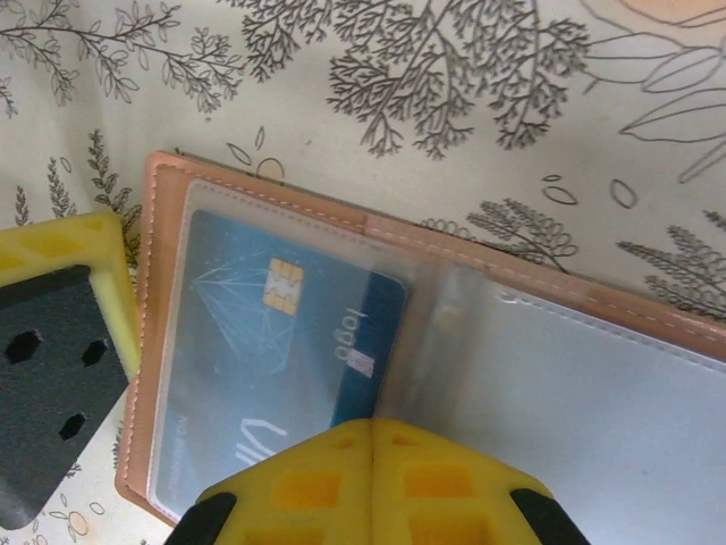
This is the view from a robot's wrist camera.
From the viewpoint, the spot at pixel (x=191, y=396) is farther than the spot at pixel (x=99, y=366) by approximately 2.5cm.
Seen from the camera, the spot at pixel (x=151, y=360) lies at a depth of 12.4cm.
The range from the camera to the spot at pixel (x=499, y=142) is 8.3cm.
The camera's distance to the spot at pixel (x=651, y=262) comes out to 7.8cm.
The distance of the spot at pixel (x=499, y=142) from the spot at pixel (x=191, y=396) is about 10.2cm.
The spot at pixel (x=513, y=464) sits 9.3cm from the camera.
